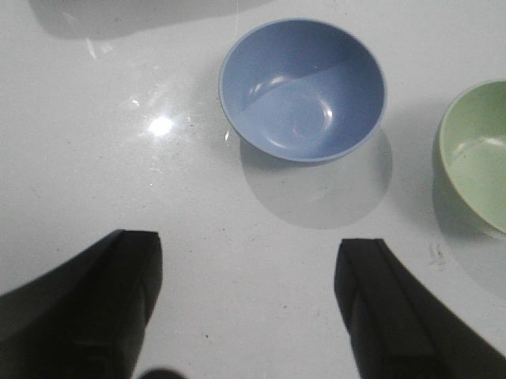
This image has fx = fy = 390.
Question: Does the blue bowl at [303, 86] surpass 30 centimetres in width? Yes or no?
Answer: no

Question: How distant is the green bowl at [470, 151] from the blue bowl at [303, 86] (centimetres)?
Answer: 16.1

